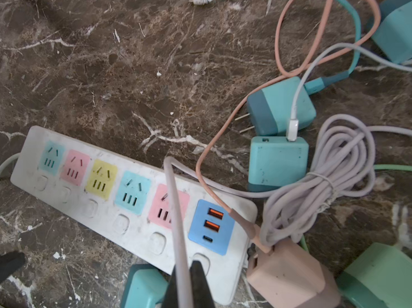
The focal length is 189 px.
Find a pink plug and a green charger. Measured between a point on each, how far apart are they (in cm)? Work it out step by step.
Pink plug: at (289, 283), depth ≈ 12.7 cm
Green charger: at (397, 286), depth ≈ 12.0 cm
Gap in the image plane ≈ 6.4 cm
Depth gap = 12.7 - 12.0 = 0.7 cm
Distance = √(gap in the image plane² + depth gap²) = √(6.4² + 0.7²) = 6.4 cm
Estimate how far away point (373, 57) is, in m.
0.158
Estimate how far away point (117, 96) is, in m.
0.257
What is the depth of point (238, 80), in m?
0.206
